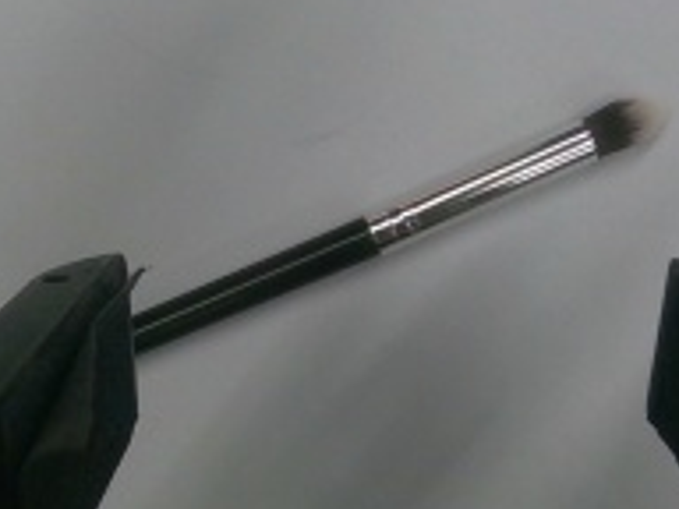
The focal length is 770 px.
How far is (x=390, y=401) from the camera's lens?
14.0 centimetres

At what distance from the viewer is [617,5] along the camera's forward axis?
13.5cm

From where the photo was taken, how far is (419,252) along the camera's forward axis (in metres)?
0.140

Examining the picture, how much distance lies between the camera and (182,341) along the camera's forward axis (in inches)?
5.68

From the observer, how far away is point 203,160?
0.143 metres

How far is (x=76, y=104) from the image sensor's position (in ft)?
0.476

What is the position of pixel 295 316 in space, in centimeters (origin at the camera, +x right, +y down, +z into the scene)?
(-0.8, 1.1, 14.2)

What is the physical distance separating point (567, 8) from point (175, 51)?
2.80 inches

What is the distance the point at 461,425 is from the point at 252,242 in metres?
0.051

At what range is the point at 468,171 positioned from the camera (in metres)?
0.138

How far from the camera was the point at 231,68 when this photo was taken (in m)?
0.142

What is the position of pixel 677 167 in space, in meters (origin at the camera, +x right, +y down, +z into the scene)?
(0.059, -0.015, 0.135)

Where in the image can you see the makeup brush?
[401, 220]

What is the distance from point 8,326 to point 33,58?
85mm

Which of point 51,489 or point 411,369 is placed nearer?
point 51,489

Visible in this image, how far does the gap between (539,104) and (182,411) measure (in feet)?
0.283
